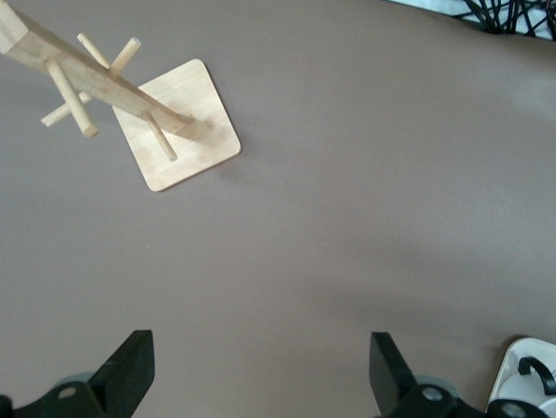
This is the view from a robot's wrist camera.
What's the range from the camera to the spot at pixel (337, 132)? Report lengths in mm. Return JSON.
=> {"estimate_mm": 569}
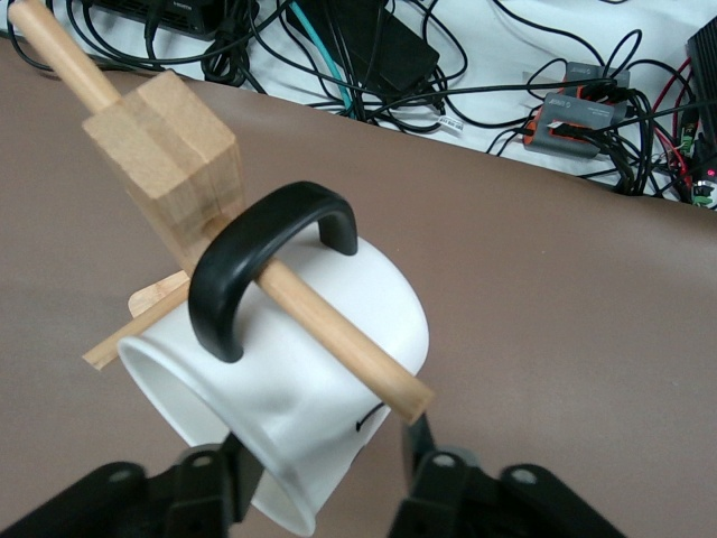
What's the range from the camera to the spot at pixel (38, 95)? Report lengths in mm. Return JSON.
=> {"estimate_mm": 444}
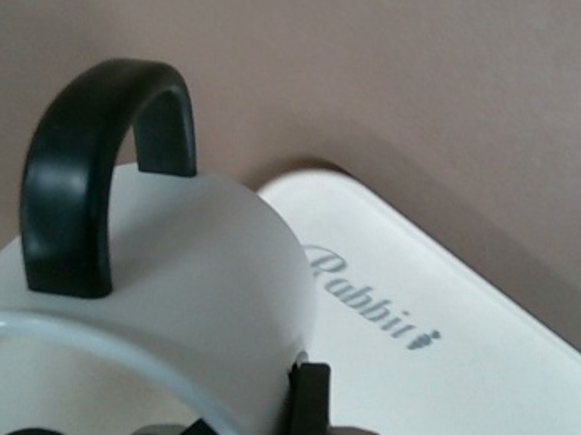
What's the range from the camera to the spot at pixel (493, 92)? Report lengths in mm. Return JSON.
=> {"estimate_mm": 273}
